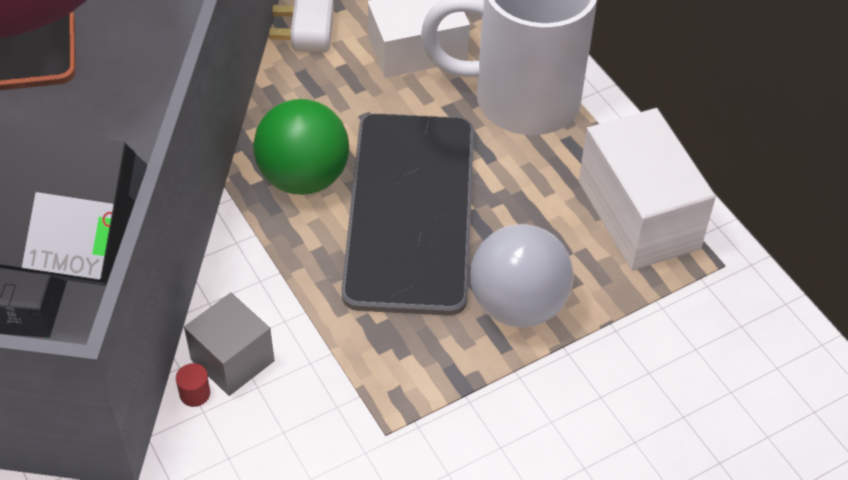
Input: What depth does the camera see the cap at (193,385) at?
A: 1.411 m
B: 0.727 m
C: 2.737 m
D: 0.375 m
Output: B
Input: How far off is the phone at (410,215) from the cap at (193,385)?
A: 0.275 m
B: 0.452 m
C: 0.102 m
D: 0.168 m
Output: D
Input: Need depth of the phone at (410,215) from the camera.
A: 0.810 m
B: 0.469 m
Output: A
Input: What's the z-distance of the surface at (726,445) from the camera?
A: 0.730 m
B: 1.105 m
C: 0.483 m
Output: A
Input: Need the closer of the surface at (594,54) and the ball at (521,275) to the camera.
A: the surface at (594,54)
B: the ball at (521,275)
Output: B
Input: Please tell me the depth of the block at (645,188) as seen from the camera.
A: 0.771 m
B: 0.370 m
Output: A
